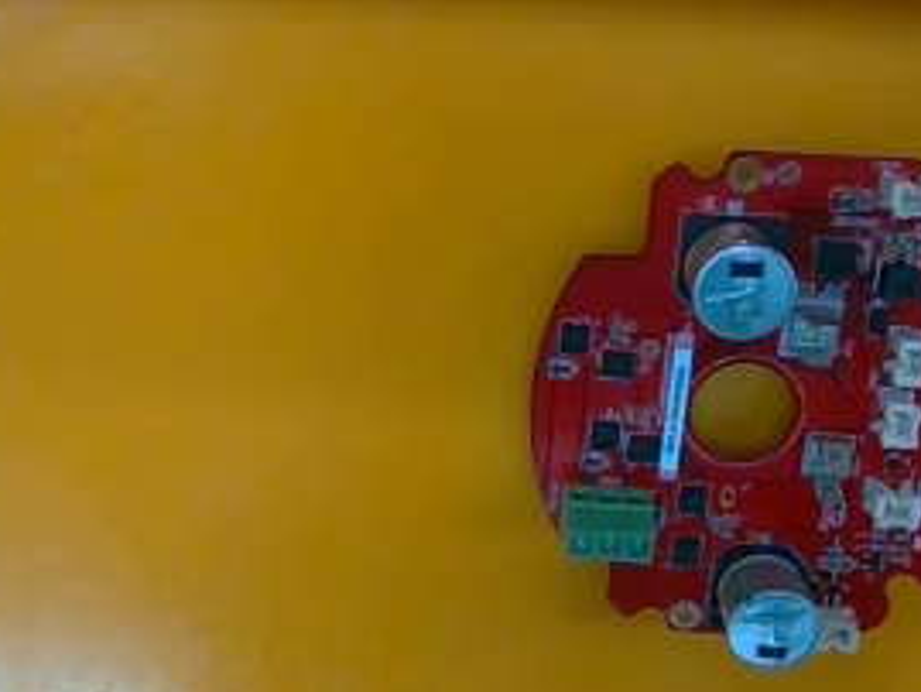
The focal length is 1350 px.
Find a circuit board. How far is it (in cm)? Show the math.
Position in the image: (919, 399)
Endpoints: (799, 155), (799, 656)
Size in the image = 656 - 155 = 501 px
Actual size ≈ 8.7 cm
Depth = focal length * actual size / size in the image = 1350 * 8.7 / 501 = 23.4 cm
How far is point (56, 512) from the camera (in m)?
0.25
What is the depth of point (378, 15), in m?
0.22
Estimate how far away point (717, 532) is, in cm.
24.8
